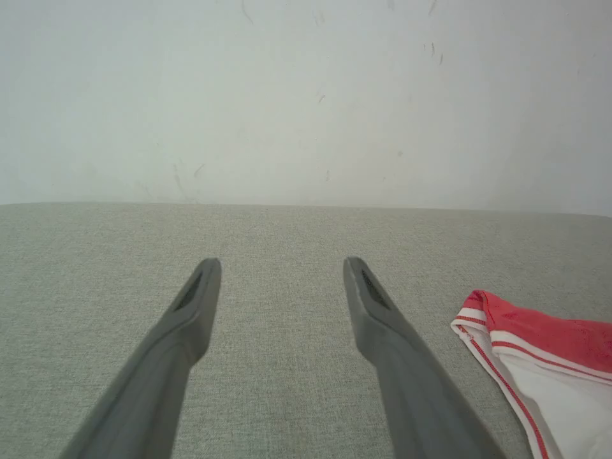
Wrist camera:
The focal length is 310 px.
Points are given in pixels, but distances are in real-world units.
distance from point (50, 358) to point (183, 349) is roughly 200mm
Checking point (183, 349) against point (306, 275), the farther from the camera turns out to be point (306, 275).
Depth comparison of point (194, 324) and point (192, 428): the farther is point (192, 428).
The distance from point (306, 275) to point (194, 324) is 218mm.
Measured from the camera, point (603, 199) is 682mm away.
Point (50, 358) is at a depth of 202mm.
